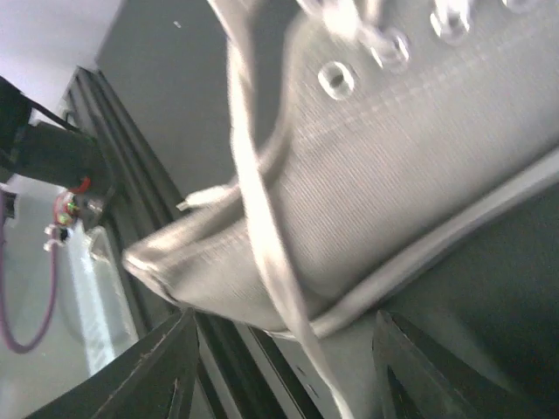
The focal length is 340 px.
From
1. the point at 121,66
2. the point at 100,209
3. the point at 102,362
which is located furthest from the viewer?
the point at 121,66

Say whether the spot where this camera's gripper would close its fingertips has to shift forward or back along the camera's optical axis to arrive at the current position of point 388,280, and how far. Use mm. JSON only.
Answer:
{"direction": "forward", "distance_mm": 26}

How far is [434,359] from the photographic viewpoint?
6.4 centimetres

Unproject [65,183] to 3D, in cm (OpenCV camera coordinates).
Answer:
(-22.9, -2.9, 36.9)

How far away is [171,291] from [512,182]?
0.369 feet

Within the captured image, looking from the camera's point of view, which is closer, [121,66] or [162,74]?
[162,74]

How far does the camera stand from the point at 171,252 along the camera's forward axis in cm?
12.1

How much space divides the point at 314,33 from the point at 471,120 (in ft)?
0.16

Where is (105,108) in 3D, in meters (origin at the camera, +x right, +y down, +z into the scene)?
(-0.226, -0.135, 0.448)

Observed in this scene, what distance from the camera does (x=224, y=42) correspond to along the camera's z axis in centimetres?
27.8

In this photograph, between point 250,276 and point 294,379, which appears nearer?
point 250,276

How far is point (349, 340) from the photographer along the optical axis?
5.55 inches

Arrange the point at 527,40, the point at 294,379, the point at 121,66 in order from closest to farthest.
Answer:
the point at 527,40 < the point at 294,379 < the point at 121,66

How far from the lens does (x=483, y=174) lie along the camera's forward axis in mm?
94

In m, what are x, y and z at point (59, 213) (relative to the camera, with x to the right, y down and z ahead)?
(-0.252, 0.003, 0.395)

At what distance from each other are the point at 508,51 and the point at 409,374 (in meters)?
0.08

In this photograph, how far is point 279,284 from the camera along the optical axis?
0.11m

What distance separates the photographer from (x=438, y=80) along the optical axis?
0.09 metres

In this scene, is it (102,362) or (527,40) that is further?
(102,362)

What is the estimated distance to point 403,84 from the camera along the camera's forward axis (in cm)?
9.5

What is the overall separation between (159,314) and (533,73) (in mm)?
234

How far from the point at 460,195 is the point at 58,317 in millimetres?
406

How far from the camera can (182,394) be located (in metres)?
0.08

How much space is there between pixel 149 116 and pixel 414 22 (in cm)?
30.3

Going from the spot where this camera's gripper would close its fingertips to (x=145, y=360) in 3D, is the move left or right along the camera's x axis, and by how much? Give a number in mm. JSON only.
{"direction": "left", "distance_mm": 28}

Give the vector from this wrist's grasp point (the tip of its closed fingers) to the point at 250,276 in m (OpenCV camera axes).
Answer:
(-0.011, -0.011, 0.019)

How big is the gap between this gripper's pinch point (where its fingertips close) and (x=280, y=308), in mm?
19
